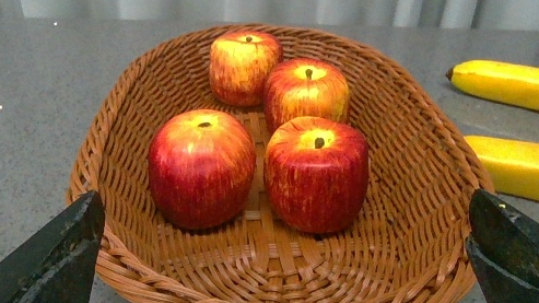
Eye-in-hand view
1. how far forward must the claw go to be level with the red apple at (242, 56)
Around 27.2 centimeters.
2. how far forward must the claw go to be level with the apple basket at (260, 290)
Around 7.8 centimeters.
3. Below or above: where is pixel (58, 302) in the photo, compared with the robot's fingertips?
Below.
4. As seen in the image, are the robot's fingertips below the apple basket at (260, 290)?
No.
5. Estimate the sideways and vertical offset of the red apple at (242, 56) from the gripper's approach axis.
Left 0.7 centimeters, down 8.3 centimeters.
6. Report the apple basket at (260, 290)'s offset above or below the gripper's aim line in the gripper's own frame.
Down 13.7 centimeters.
